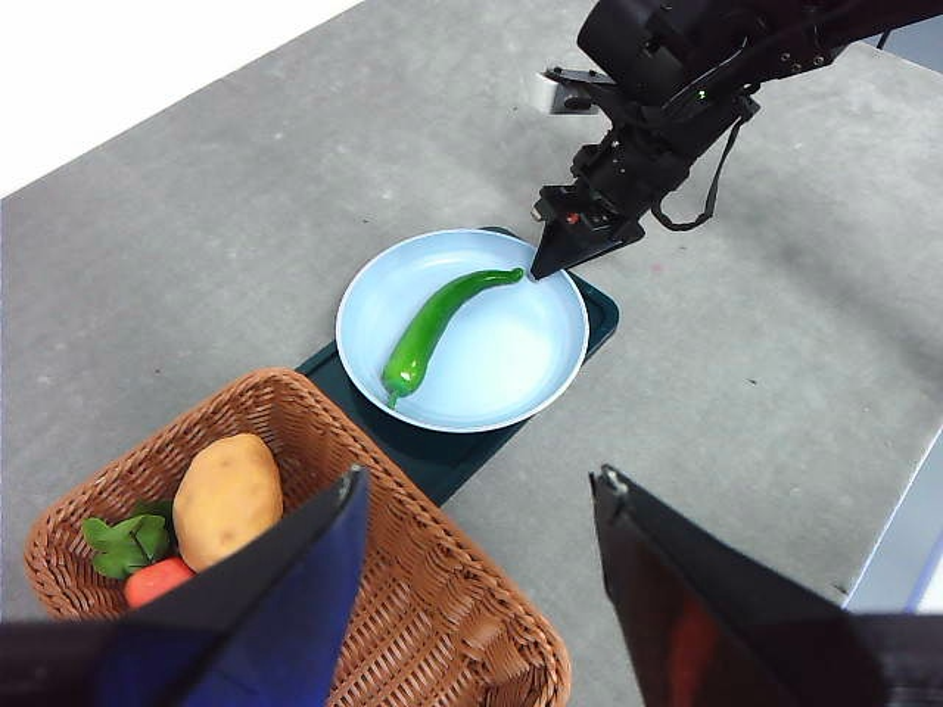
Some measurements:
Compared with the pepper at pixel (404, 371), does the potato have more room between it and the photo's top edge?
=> yes
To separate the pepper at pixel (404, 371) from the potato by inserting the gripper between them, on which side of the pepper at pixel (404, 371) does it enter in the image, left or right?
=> left
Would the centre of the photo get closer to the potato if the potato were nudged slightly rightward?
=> yes
